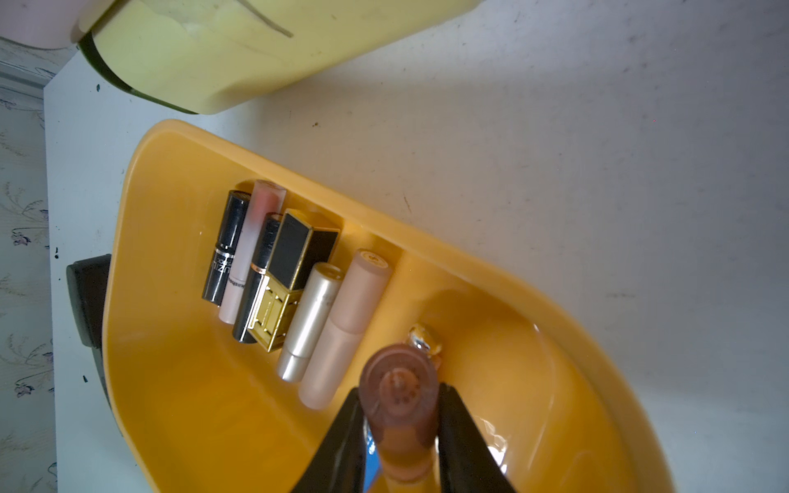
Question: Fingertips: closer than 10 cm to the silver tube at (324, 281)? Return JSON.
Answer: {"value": true}

